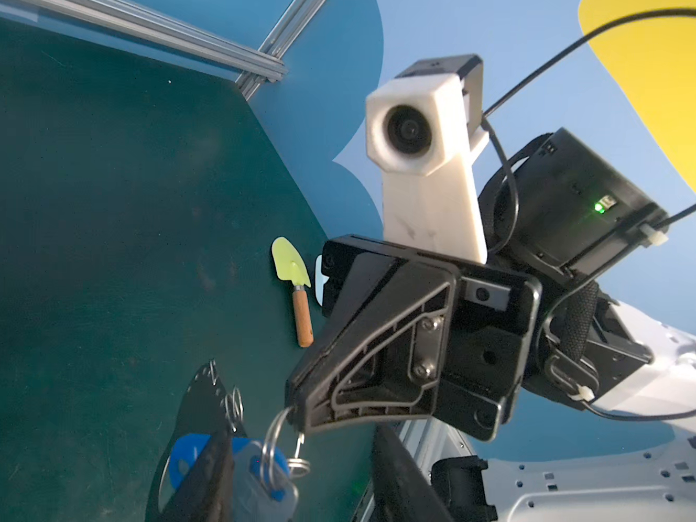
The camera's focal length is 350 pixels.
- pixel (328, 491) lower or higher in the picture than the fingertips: lower
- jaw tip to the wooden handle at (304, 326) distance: 42.1cm
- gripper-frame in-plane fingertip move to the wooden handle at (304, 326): 0.8cm right, 24.7cm down
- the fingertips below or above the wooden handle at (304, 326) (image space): below
